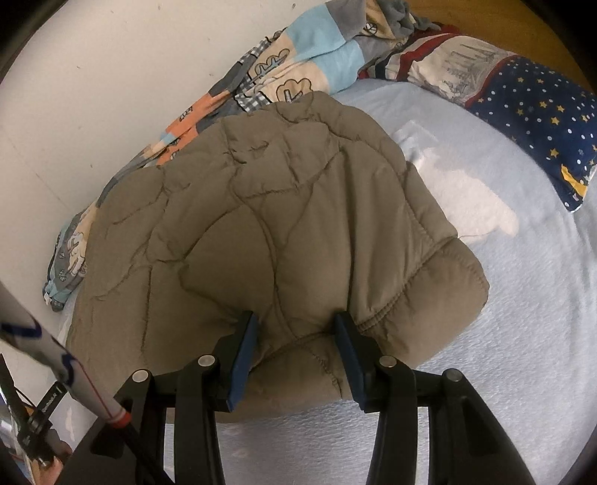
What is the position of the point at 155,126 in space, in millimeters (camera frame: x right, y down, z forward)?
(-608, -572, 748)

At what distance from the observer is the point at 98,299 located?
6.24 inches

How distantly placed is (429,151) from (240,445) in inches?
14.42

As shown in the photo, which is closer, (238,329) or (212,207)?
(238,329)

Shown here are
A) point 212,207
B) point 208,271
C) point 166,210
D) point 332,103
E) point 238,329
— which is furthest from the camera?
point 332,103

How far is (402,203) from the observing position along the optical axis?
0.12 metres

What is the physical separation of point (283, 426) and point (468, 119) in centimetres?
45.8

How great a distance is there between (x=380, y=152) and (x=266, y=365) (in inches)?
6.02

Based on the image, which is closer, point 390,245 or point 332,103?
point 390,245

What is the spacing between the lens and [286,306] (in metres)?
0.11

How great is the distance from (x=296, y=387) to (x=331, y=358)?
0.02m

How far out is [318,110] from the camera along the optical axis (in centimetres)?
20.2

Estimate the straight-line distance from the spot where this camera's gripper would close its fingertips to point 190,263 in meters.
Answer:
0.08

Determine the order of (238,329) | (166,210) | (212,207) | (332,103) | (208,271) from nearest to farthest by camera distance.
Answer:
(238,329) < (208,271) < (212,207) < (166,210) < (332,103)

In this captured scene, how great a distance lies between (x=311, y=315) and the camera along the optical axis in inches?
4.19

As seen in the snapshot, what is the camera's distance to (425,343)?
0.10m

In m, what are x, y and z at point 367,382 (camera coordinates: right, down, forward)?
(0.024, 0.041, 0.066)

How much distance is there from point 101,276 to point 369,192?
252 millimetres

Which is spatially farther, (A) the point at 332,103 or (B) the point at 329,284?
(A) the point at 332,103

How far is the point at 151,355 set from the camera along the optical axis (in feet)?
0.39

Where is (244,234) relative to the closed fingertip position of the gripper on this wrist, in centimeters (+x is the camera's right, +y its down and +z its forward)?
(-3.1, -5.0, 0.5)

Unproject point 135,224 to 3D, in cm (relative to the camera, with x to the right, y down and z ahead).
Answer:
(-16.0, -3.3, 19.0)

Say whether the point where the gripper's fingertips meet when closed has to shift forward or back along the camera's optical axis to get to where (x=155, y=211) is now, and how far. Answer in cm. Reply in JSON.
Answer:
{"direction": "forward", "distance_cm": 6.2}

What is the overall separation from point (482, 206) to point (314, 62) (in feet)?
1.46

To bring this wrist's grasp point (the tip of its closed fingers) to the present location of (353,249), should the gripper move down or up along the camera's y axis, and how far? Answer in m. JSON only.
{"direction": "up", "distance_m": 0.041}

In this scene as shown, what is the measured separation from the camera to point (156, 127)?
29.56 inches

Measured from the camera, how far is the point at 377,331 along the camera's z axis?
101 millimetres
